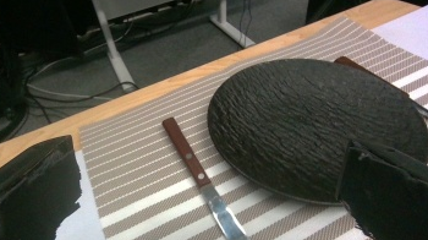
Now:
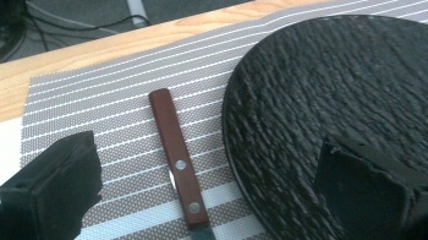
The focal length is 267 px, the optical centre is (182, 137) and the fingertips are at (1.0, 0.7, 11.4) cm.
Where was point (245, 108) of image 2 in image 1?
[220, 119]
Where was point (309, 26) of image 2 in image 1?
[251, 70]
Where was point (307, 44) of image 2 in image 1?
[252, 80]
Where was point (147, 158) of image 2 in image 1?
[167, 158]
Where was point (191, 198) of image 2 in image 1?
[198, 171]
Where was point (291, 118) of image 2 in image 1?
[249, 121]
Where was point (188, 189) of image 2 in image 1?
[196, 168]
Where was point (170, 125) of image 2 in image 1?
[179, 137]
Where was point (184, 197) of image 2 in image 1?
[194, 172]
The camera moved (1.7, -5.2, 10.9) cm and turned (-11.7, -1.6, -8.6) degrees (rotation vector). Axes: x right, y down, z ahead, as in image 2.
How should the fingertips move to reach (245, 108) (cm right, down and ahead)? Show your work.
Match in image 1: (220, 119)
Lens distortion: small
Corrected for the turn = (220, 119) rotated by (11.7, 1.6, 8.6) degrees = (236, 69)
Shift in y = 69 − 108 = -39 px
Pixels from centre = 69 − 137 = -68 px
Depth = (focal length × move down − pixels from centre × move ahead) / shift = (267 × (-5.2) − (-68) × 10.9) / (-39) = (-1388.4 − (-741.2)) / (-39) = -647.2 / (-39) = 16.6 cm
Right of the camera = (x − centre x) × depth / focal length = (245 − 182) × 16.6 / 267 = 3.9 cm
Down from the camera = (y − centre y) × depth / focal length = (108 − 137) × 16.6 / 267 = -1.8 cm
Offset = (right, down, depth) − fingertips = (3.9, -1.8, 16.6) − (1.0, 0.7, 11.4) = (2.9, -2.5, 5.2) cm
Between the fingers? no
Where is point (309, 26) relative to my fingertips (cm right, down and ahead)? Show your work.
Match in image 1: (251, 70)
Lens distortion: small
Corrected for the turn = (251, 70) rotated by (11.7, 1.6, 8.6) degrees = (279, 20)
Shift in x = 279 − 309 = -30 px
Pixels from centre = 279 − 182 = 97 px
Depth = (focal length × move right − pixels from centre × move ahead) / shift = (267 × 1.7 − 97 × 10.9) / (-30) = (453.9 − 1057.3) / (-30) = -603.4 / (-30) = 20.1 cm
Right of the camera ≈ 9.8 cm
Down from the camera ≈ -8.5 cm
Offset = (right, down, depth) − fingertips = (9.8, -8.5, 20.1) − (1.0, 0.7, 11.4) = (8.8, -9.2, 8.7) cm
Between the fingers? no
